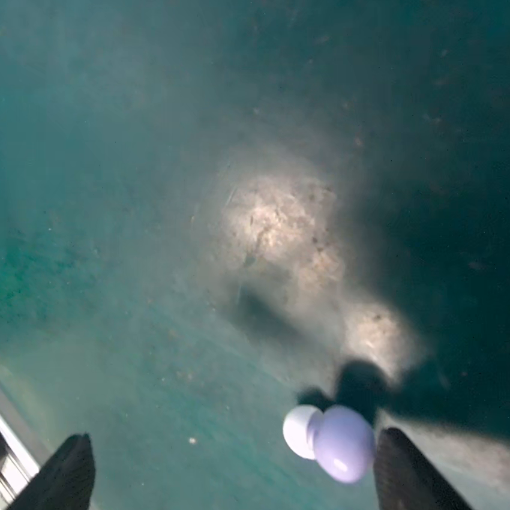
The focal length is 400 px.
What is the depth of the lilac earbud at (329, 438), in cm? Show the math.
Real size ≈ 1.6 cm
Endpoints: (315, 460), (349, 408)
Size in the image = √((349 − 315)² + (460 − 408)²) = 62 px
Distance = focal length × real size / size in the image = 400 × 1.6 / 62 = 10.3 cm
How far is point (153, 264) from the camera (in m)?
0.13
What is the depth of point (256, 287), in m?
0.12
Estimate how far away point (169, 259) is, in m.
0.13
